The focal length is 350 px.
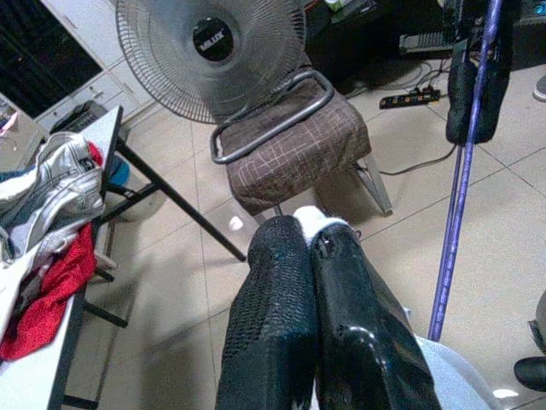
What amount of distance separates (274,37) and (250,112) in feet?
0.87

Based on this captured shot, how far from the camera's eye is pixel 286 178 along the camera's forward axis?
933 millimetres

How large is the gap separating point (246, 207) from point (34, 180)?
1.655ft

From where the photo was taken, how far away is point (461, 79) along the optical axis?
224mm

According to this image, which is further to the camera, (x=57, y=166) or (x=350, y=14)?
(x=350, y=14)

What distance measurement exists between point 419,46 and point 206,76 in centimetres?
77.3

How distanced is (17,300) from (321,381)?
541 millimetres

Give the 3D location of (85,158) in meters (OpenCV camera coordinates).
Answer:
(-0.377, -0.086, 0.679)

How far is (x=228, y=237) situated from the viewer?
4.751 feet

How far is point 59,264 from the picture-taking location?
49.8 cm

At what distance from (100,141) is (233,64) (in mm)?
382

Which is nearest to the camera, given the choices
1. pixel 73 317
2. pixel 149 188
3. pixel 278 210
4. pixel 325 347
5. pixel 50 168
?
pixel 325 347

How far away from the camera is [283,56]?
3.231 ft

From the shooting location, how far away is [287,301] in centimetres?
6.1

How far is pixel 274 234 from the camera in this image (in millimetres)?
81

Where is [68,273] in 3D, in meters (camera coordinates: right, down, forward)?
(-0.285, 0.097, 0.470)

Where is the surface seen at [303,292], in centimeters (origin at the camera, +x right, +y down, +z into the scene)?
(0.5, 1.7, 6.5)

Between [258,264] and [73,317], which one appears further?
[73,317]

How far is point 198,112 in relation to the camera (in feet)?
3.27

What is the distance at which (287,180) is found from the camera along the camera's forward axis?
93.8 centimetres

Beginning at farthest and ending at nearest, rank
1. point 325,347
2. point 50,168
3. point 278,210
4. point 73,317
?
point 278,210
point 50,168
point 73,317
point 325,347

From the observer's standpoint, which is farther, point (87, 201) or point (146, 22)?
point (146, 22)

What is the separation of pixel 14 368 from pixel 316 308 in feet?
1.66
